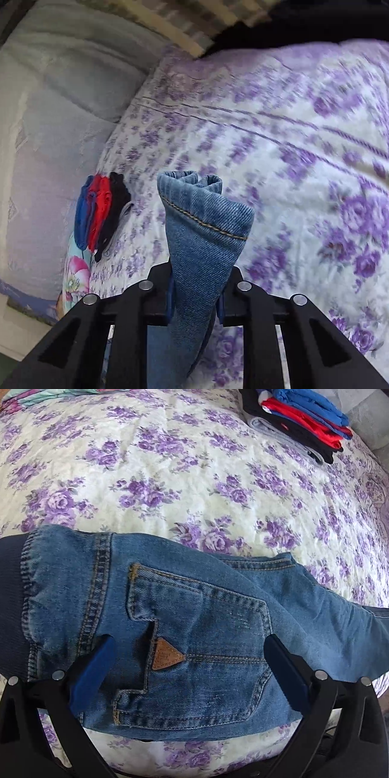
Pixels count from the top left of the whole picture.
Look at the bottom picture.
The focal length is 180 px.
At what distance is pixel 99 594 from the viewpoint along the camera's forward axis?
0.295 ft

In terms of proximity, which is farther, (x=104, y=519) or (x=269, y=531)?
(x=269, y=531)

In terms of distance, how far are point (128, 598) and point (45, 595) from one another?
0.050 metres

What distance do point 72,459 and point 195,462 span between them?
0.145m

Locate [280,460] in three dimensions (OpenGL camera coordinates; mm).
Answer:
(155, 217, -247)

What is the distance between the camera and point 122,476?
158 millimetres

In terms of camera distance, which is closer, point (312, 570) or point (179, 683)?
point (179, 683)

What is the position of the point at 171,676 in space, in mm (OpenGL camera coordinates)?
(-15, -61, -110)

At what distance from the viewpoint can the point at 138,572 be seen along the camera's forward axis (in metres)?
0.103

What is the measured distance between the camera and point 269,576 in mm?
153

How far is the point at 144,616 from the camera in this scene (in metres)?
0.107

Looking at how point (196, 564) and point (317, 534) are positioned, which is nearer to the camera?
point (196, 564)

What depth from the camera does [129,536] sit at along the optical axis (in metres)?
0.114

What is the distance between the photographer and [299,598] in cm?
16.0

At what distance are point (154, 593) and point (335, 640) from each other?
221 mm

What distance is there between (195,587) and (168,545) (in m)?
0.034

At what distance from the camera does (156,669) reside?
10.8 centimetres
